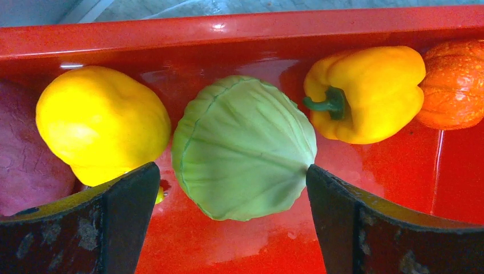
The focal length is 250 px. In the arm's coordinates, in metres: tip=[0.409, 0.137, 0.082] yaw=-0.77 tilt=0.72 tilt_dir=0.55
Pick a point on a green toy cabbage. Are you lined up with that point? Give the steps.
Green toy cabbage: at (245, 142)
Spot straight below the gripper: (231, 167)
Error right in the picture ~ 0.005 m
Error up in the picture ~ 0.018 m
Picture right, in the arm's axes = (cos(yaw), sin(yaw)) = (cos(-0.77), sin(-0.77)) = (0.718, -0.696)
Picture up, in the arm's axes = (-sin(yaw), cos(yaw)) = (0.696, 0.718)
Move = error right * picture right + error up * picture up = 0.005 * (0.718, -0.696) + 0.018 * (0.696, 0.718) = (0.016, 0.009) m
New position = tip + move = (0.409, 0.137) + (0.016, 0.009) = (0.425, 0.146) m
Length of the move = sqrt(0.016**2 + 0.009**2) = 0.018 m
Lined up (within 0.02 m)? 0.018 < 0.02, so yes
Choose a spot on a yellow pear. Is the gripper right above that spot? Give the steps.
Yellow pear: at (97, 128)
Spot straight below the gripper: (231, 167)
Error right in the picture ~ -0.073 m
Error up in the picture ~ 0.025 m
Picture right, in the arm's axes = (cos(yaw), sin(yaw)) = (cos(-0.77), sin(-0.77)) = (0.718, -0.696)
Picture up, in the arm's axes = (-sin(yaw), cos(yaw)) = (0.696, 0.718)
Move = error right * picture right + error up * picture up = -0.073 * (0.718, -0.696) + 0.025 * (0.696, 0.718) = (-0.035, 0.069) m
New position = tip + move = (0.409, 0.137) + (-0.035, 0.069) = (0.374, 0.206) m
Length of the move = sqrt((-0.035)**2 + 0.069**2) = 0.077 m
Lined up (within 0.02 m)? 0.077 >= 0.02, so no
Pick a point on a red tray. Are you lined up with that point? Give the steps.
Red tray: at (228, 28)
Spot straight below the gripper: (231, 167)
Error right in the picture ~ -0.004 m
Error up in the picture ~ 0.077 m
Picture right, in the arm's axes = (cos(yaw), sin(yaw)) = (cos(-0.77), sin(-0.77)) = (0.718, -0.696)
Picture up, in the arm's axes = (-sin(yaw), cos(yaw)) = (0.696, 0.718)
Move = error right * picture right + error up * picture up = -0.004 * (0.718, -0.696) + 0.077 * (0.696, 0.718) = (0.051, 0.058) m
New position = tip + move = (0.409, 0.137) + (0.051, 0.058) = (0.460, 0.195) m
Length of the move = sqrt(0.051**2 + 0.058**2) = 0.077 m
Lined up (within 0.02 m)? 0.077 >= 0.02, so no
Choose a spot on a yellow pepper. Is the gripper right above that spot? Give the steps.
Yellow pepper: at (365, 94)
Spot straight below the gripper: (231, 167)
Error right in the picture ~ 0.088 m
Error up in the picture ~ 0.045 m
Picture right, in the arm's axes = (cos(yaw), sin(yaw)) = (cos(-0.77), sin(-0.77)) = (0.718, -0.696)
Picture up, in the arm's axes = (-sin(yaw), cos(yaw)) = (0.696, 0.718)
Move = error right * picture right + error up * picture up = 0.088 * (0.718, -0.696) + 0.045 * (0.696, 0.718) = (0.095, -0.029) m
New position = tip + move = (0.409, 0.137) + (0.095, -0.029) = (0.504, 0.108) m
Length of the move = sqrt(0.095**2 + (-0.029)**2) = 0.099 m
Lined up (within 0.02 m)? 0.099 >= 0.02, so no
